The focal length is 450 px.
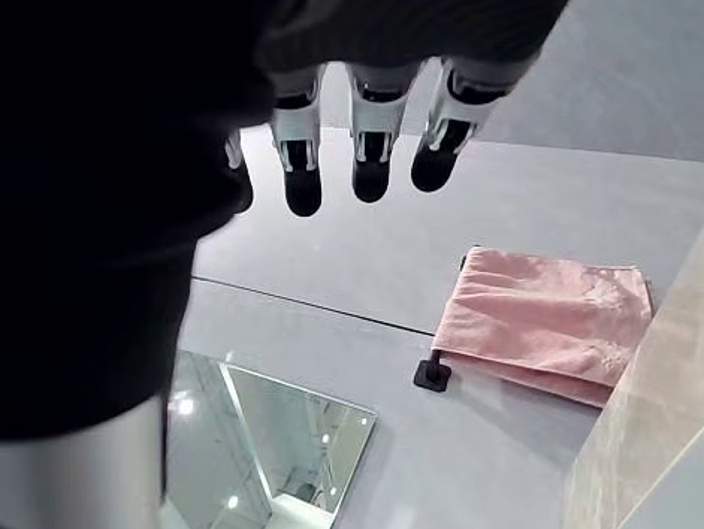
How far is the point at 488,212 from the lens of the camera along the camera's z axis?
1.285 meters

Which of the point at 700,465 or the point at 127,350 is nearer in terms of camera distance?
the point at 127,350

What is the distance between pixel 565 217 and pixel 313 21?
1295 millimetres

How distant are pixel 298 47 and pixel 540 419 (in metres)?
0.838

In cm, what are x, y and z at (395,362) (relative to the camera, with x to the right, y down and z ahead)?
(8.7, 19.7, 90.0)

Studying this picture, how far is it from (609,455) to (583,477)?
0.124m

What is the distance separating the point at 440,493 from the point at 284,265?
26.90 inches

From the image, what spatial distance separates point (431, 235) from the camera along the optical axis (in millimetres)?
1224

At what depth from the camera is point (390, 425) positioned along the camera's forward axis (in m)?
0.794

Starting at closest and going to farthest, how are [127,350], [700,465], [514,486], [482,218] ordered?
[127,350], [700,465], [514,486], [482,218]

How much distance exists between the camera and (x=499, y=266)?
1.027 meters

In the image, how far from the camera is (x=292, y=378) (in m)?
0.892

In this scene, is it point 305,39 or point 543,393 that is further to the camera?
point 543,393

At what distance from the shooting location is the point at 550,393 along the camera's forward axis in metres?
0.817

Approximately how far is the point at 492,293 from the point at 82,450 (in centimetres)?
94.0

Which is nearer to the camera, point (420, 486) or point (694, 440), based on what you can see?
point (694, 440)

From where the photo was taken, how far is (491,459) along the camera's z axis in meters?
0.733

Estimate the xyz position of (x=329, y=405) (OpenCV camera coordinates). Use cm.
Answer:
(-4.3, 27.3, 85.3)

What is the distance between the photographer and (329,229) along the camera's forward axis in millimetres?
1296

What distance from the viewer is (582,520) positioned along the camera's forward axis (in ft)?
1.763

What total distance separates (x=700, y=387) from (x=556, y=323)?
59.3cm

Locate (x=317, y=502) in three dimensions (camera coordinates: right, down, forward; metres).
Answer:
(-0.056, 0.393, 0.714)

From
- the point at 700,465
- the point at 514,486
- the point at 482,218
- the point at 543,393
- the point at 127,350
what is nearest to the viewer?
the point at 127,350
